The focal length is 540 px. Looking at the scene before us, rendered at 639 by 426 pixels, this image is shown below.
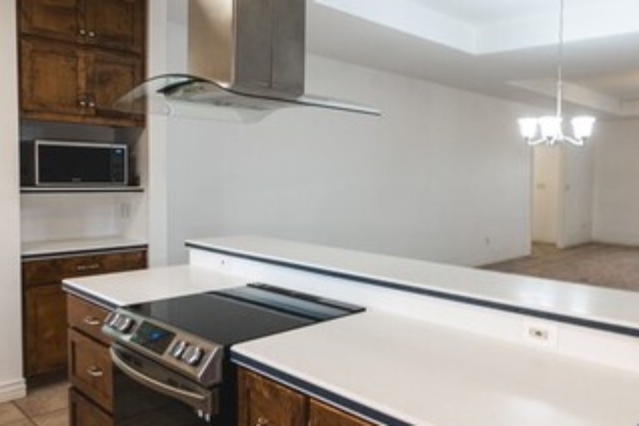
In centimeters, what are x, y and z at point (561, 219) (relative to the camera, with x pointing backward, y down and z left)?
(-934, 12, -449)

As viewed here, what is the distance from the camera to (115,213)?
4.42 metres

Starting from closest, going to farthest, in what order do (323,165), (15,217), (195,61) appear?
(195,61) → (15,217) → (323,165)

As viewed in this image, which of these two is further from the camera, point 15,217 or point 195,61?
point 15,217

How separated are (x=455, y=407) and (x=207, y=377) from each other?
774 mm

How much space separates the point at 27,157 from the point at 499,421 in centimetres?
345

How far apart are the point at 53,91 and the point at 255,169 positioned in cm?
178

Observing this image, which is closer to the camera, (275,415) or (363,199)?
(275,415)

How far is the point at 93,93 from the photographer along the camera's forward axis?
3.85 m

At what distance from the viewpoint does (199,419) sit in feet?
5.79

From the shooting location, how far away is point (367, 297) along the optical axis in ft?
7.32

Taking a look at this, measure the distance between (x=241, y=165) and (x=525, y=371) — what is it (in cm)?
389

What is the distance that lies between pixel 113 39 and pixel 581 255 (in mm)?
7651

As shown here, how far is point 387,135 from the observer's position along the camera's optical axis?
20.4 feet

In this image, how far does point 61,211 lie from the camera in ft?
13.9

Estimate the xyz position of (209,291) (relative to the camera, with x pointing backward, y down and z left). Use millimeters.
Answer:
(-2608, 347, 454)

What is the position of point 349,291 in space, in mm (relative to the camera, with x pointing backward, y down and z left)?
(-2317, 327, -148)

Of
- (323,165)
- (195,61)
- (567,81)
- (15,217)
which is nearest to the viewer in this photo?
(195,61)

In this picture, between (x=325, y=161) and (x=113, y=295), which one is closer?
(x=113, y=295)

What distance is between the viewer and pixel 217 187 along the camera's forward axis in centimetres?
493

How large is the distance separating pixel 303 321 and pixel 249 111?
3.20 ft

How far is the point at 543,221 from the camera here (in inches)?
391

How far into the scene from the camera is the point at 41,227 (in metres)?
4.17
